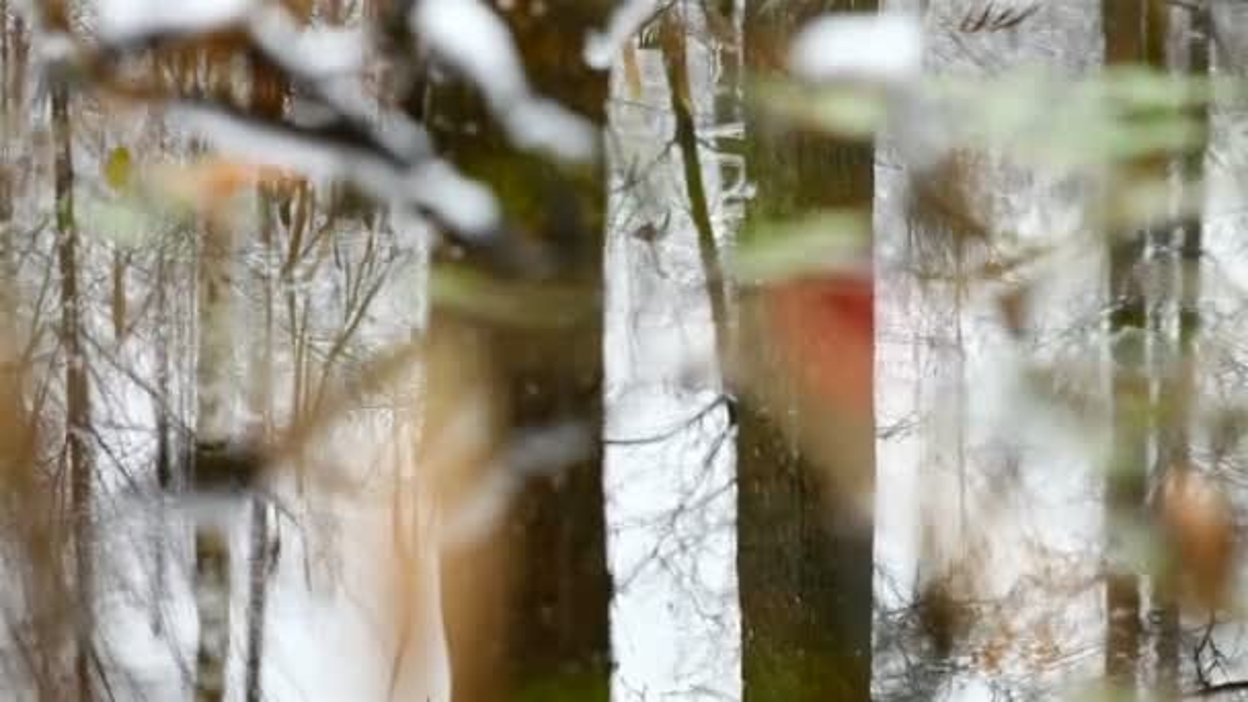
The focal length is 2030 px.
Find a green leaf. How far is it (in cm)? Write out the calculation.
Position in the image: (801, 247)
Opposite edges: (729, 263), (869, 232)
Span in pixels = √((869 - 729)² + (263 - 232)²) = 143 px
Real span ≈ 5.5 cm
Distance = focal length · real span / span in pixels = 2030 · 5.5 / 143 = 78.1 cm
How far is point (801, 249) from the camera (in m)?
0.778
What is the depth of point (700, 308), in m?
0.789
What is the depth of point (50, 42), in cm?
79.3
